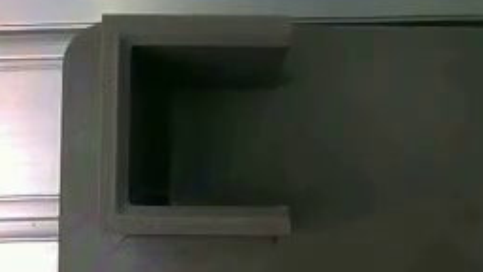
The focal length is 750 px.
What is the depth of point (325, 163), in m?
0.168
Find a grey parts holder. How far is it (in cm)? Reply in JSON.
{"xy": [166, 65], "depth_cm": 14.6}
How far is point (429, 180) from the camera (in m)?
0.167
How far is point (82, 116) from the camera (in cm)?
16.8
